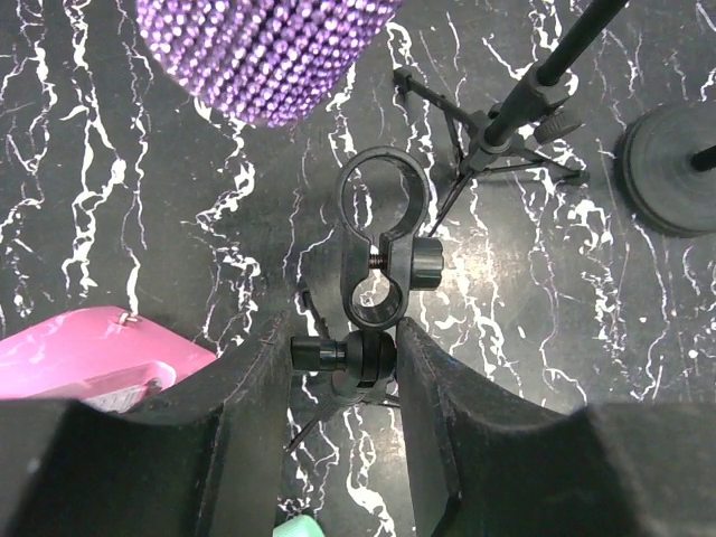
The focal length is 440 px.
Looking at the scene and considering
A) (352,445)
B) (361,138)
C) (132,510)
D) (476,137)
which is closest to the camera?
(132,510)

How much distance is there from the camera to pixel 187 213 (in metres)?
0.36

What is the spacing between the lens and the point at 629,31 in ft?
1.25

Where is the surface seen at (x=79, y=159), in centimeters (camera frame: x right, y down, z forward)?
(-22.7, -9.5, 36.5)

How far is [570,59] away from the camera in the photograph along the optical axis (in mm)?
187

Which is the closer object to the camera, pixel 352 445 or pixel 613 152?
pixel 352 445

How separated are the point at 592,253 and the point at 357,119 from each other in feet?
0.74

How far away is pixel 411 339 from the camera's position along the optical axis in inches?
4.63

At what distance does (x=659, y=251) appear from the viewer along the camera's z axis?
364 millimetres

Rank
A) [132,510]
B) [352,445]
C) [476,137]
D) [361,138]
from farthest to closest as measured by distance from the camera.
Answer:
1. [361,138]
2. [352,445]
3. [476,137]
4. [132,510]

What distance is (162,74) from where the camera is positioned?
37.3cm

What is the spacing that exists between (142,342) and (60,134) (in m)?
0.20

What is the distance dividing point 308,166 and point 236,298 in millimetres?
124

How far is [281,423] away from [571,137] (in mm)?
364

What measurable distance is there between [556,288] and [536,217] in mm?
61

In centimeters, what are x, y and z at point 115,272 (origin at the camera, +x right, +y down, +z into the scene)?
(-19.2, 0.0, 35.7)

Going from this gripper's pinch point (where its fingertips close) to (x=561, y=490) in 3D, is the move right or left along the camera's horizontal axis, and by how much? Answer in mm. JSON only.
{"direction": "right", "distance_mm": 21}

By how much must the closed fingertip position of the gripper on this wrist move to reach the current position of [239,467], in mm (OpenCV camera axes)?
(-16, 14, -77)

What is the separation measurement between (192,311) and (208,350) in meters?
0.03

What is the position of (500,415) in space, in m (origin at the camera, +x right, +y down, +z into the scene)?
(0.024, 0.022, 0.068)

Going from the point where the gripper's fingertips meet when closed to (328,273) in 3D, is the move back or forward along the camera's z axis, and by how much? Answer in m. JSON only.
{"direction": "forward", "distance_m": 0.210}

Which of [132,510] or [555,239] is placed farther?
[555,239]

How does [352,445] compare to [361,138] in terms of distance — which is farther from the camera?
[361,138]

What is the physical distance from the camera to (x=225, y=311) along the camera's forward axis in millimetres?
355

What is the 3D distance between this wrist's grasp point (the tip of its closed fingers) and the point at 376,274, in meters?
0.21

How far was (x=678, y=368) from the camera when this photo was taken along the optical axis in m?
0.35

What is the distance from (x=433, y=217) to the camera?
36.4 cm
